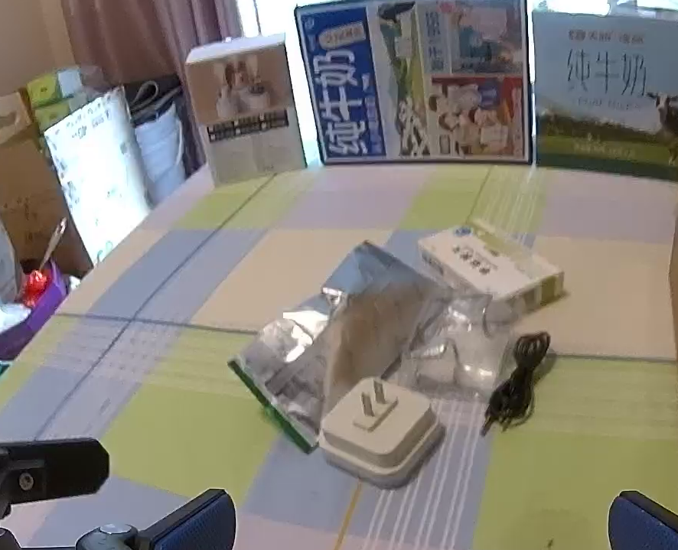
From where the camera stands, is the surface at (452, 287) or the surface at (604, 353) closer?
The surface at (604, 353).
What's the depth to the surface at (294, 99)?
Around 0.73 metres.
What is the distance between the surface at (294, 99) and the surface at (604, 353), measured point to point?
Around 0.52 metres.
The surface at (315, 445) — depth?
Around 0.37 metres.
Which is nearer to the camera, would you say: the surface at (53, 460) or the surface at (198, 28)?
The surface at (53, 460).
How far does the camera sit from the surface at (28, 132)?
Around 1.33 metres.
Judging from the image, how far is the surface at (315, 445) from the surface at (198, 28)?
Around 1.60 metres.
